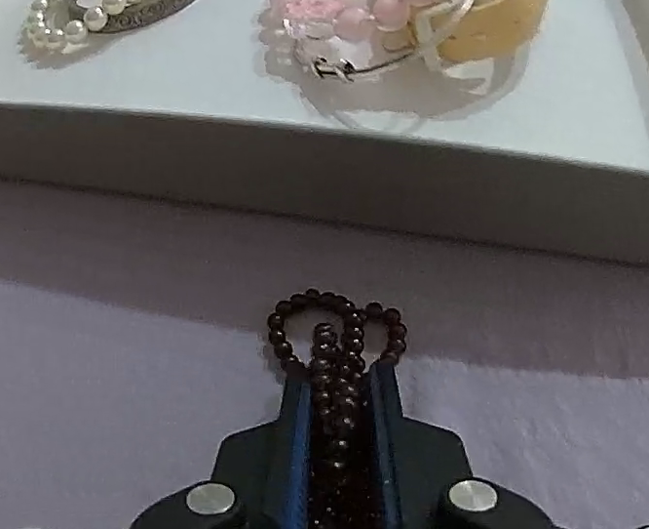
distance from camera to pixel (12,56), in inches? 8.8 in
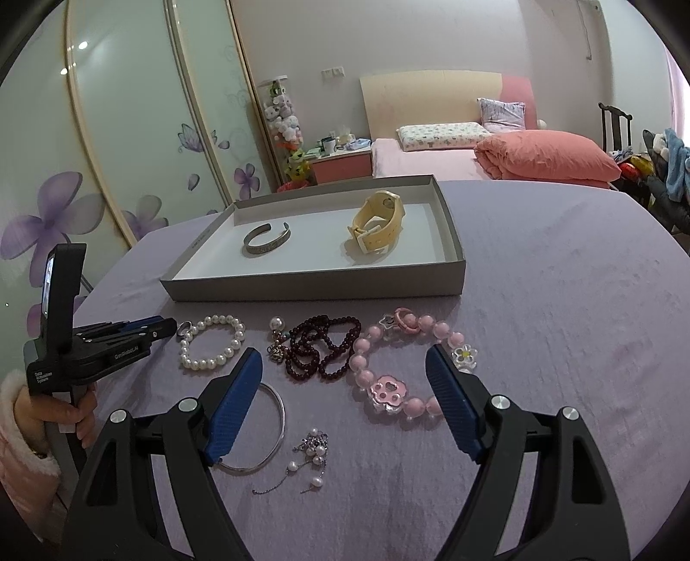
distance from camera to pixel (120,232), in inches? 29.2 in
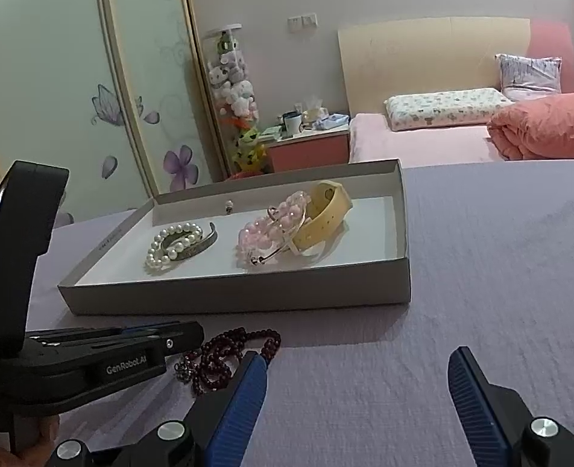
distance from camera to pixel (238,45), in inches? 84.0 in
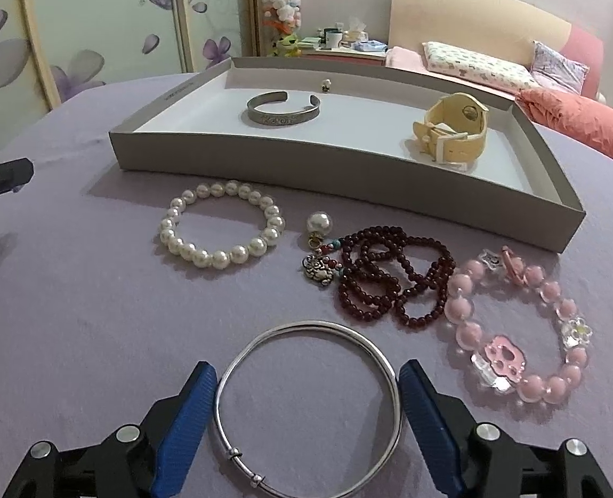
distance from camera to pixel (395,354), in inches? 5.0 in
